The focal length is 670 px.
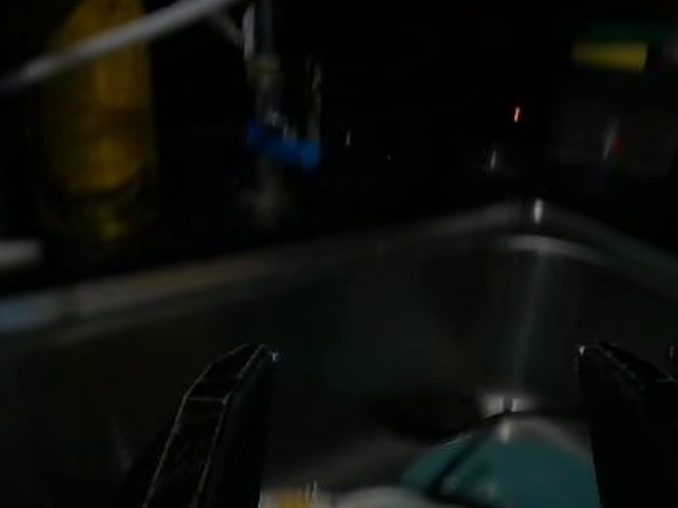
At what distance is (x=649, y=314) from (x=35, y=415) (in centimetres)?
44.2

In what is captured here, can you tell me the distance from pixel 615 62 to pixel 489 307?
0.913 ft

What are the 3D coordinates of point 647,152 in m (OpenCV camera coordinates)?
(0.314, -0.103, 0.661)

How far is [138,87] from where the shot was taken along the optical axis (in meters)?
0.451

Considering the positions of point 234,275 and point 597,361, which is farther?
point 234,275

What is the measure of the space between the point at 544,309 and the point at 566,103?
231 millimetres

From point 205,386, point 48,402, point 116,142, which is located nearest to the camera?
point 205,386

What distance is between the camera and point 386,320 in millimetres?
529

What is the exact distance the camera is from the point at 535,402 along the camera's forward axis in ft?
1.905

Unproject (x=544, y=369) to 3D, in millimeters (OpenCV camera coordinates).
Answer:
(182, 102, 572)

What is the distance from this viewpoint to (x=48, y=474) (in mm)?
393

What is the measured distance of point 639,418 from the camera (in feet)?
0.277

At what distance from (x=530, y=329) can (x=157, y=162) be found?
331mm

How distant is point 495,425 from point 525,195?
0.699 ft

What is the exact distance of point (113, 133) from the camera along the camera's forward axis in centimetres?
45.8

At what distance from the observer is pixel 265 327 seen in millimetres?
476

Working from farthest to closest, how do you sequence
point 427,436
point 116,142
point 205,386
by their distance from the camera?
point 427,436 → point 116,142 → point 205,386

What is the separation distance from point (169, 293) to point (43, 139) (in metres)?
0.126

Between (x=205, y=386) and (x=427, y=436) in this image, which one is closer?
(x=205, y=386)

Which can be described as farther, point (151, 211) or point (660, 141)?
point (660, 141)

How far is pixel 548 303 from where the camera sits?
55.7 cm

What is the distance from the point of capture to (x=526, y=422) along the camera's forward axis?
1.899 feet

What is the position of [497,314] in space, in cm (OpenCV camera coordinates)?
(13.8, 5.2, 56.6)
